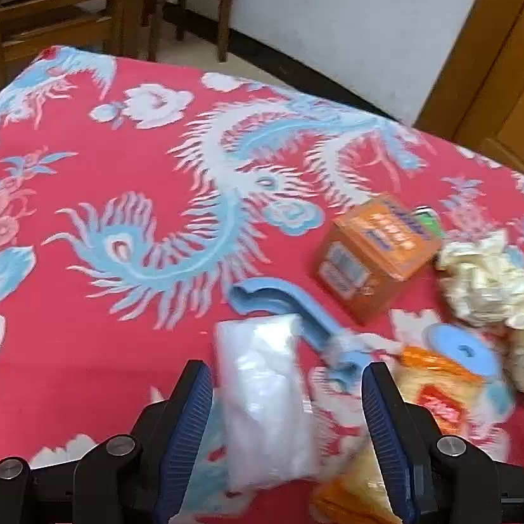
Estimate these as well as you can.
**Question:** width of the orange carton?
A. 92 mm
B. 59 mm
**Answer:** B

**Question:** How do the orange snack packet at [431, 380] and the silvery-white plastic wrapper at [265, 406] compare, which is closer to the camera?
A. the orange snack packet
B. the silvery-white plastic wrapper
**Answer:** B

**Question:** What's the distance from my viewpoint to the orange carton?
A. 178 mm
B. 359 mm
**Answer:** A

